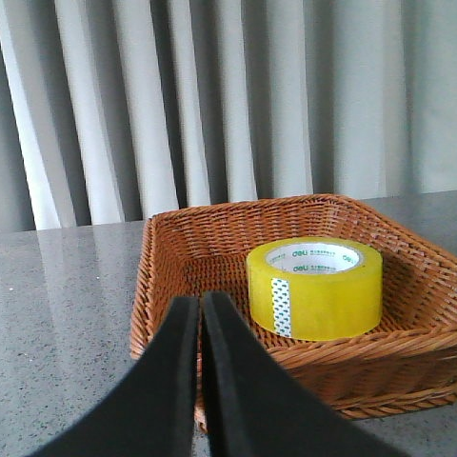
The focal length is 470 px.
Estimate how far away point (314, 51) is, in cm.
74.1
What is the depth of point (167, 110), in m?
0.769
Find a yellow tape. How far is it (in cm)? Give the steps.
Pixel: (314, 286)
Edges: (249, 288), (381, 288)
Apparent span = 381 − 249 = 132 px
Real span ≈ 10.2 cm
Distance from the camera = focal length × real span ÷ apparent span = 470 × 10.2 ÷ 132 = 36.3 cm
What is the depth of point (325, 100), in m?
0.771
